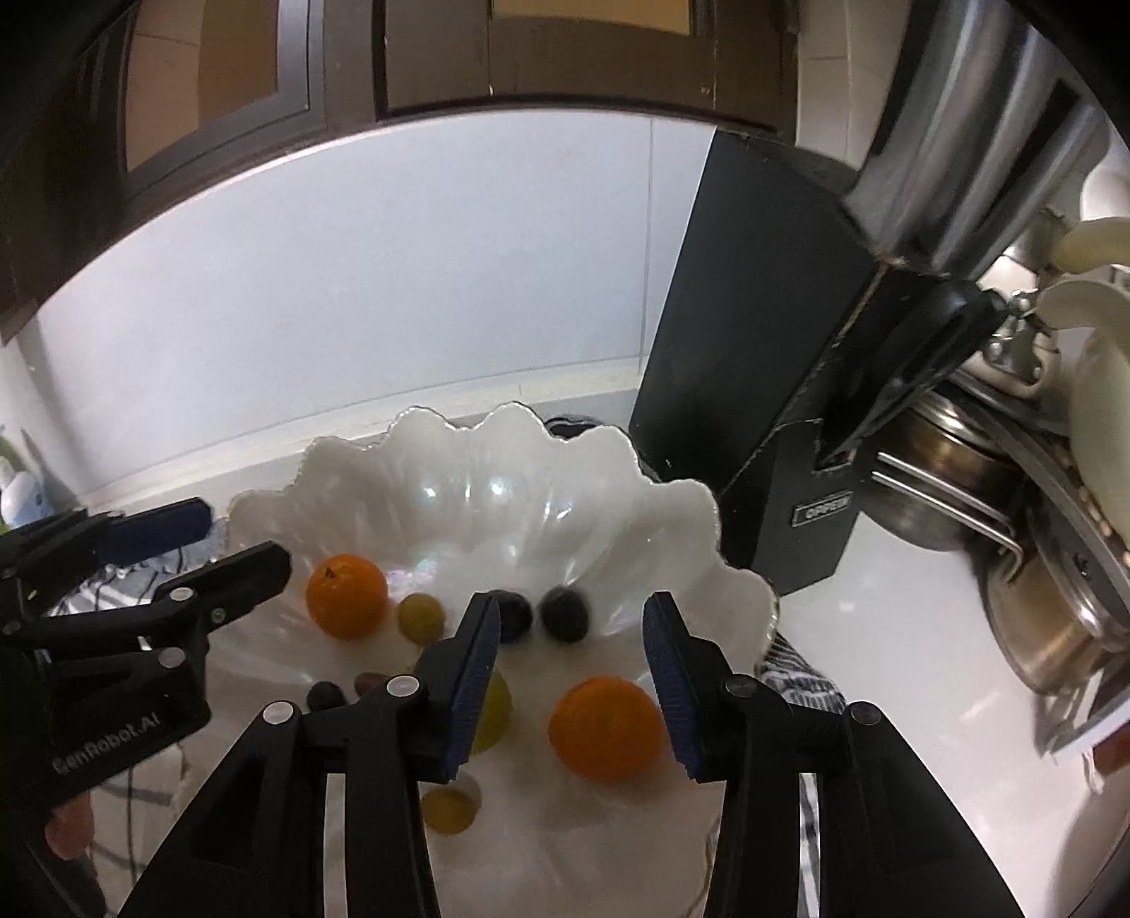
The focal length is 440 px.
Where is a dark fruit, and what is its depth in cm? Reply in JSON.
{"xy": [563, 610], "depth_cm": 20.6}
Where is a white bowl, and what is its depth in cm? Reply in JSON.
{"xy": [457, 511], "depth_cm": 25.1}
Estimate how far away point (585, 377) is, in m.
0.32
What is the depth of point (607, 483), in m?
0.23
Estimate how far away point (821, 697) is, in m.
0.18
